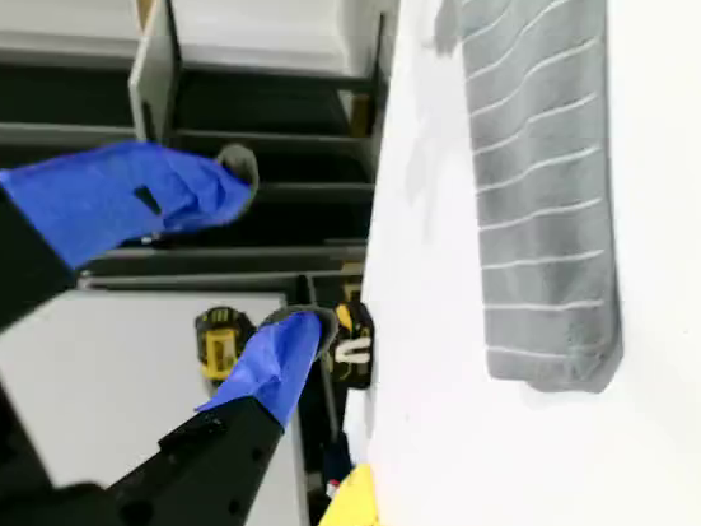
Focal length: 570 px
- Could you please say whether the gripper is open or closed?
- The gripper is open, with its two fingers apart.
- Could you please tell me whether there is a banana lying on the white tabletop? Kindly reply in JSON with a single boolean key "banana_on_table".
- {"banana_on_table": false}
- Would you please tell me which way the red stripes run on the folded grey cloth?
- The stripes on the grey cloth are white rather than red, and they run across its shorter side.
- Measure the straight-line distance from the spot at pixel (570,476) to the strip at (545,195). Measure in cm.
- 16.5cm
